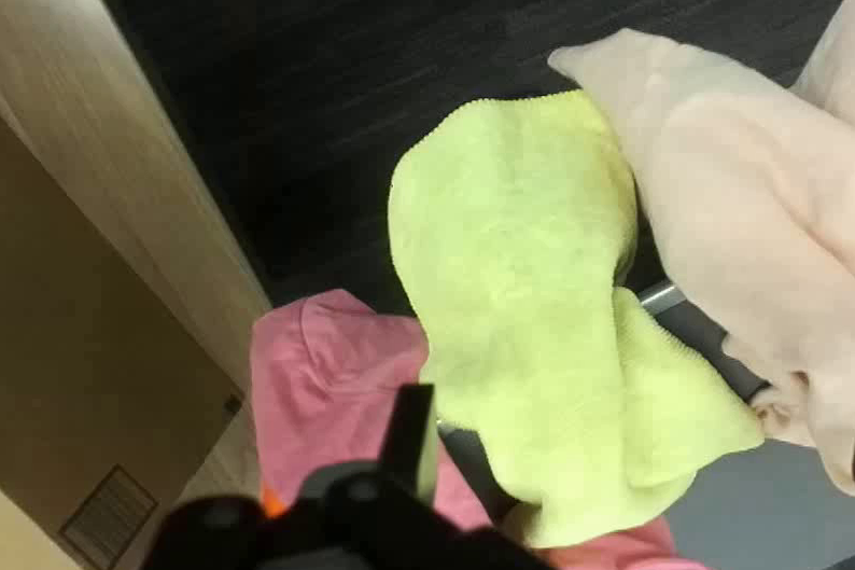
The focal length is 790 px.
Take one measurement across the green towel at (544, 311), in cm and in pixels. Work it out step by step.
Real size ≈ 19.9 cm
Opposite edges: (446, 118), (649, 519)
Apparent size = √((649 - 446)² + (519 - 118)²) = 449 px
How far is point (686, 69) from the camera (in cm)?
30.9
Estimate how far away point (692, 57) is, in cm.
31.3
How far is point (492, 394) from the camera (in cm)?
29.2
